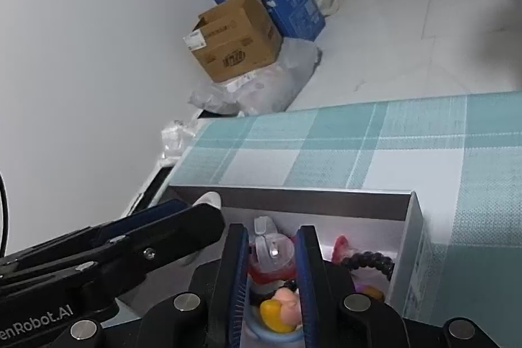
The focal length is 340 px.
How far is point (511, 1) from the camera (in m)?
0.917
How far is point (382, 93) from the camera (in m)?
0.954
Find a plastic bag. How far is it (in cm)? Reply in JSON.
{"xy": [267, 89], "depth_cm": 106.7}
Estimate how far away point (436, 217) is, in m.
0.190
